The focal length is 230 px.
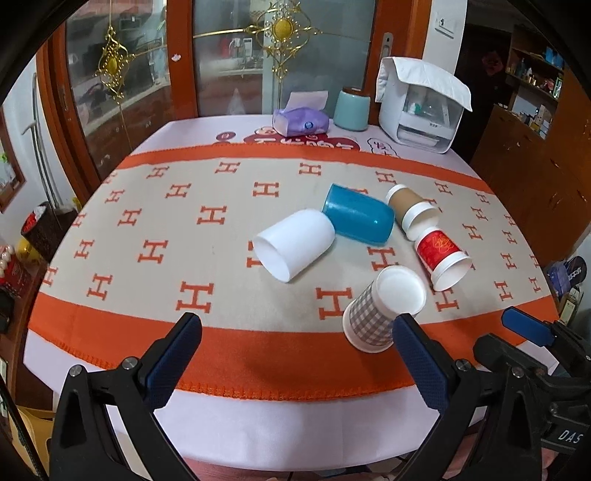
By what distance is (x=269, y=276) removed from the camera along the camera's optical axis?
0.28 meters

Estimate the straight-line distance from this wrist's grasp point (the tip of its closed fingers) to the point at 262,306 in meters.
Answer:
0.14

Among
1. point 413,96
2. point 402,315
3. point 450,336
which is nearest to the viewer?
point 402,315

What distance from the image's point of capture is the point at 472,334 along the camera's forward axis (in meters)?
0.24

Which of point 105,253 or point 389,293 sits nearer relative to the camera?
point 389,293

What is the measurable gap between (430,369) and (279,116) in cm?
63.0

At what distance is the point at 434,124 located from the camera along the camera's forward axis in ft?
1.72

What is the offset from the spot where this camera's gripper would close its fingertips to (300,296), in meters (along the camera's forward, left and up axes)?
(0.140, -0.008, -0.019)

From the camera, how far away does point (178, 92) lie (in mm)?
578

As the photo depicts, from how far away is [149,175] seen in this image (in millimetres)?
420

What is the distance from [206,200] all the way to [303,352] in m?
0.29

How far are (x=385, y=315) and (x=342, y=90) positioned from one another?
0.67m

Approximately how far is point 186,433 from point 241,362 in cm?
10.5

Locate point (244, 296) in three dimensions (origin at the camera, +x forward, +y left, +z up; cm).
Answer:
(26.4, 6.0, -5.4)

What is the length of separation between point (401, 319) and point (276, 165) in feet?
1.38

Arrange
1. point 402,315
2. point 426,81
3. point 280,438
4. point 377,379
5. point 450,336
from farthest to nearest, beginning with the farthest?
1. point 426,81
2. point 450,336
3. point 377,379
4. point 280,438
5. point 402,315

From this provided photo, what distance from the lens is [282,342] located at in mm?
232

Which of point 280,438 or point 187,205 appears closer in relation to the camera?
point 280,438

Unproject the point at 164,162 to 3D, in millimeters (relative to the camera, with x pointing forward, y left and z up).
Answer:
(454, 314, 213)

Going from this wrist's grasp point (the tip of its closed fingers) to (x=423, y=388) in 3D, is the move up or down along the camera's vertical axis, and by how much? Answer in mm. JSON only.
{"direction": "down", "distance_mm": 22}

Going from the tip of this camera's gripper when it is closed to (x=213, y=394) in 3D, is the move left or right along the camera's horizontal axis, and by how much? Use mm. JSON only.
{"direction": "left", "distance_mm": 82}

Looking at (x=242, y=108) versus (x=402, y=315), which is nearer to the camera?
(x=402, y=315)

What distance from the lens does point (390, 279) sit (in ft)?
0.64

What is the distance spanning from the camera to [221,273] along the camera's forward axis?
0.921 feet

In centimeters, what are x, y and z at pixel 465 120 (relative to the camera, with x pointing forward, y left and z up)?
(157.0, -178.7, 135.9)

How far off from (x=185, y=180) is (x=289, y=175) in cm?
21.0

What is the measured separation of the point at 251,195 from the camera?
15.02 inches
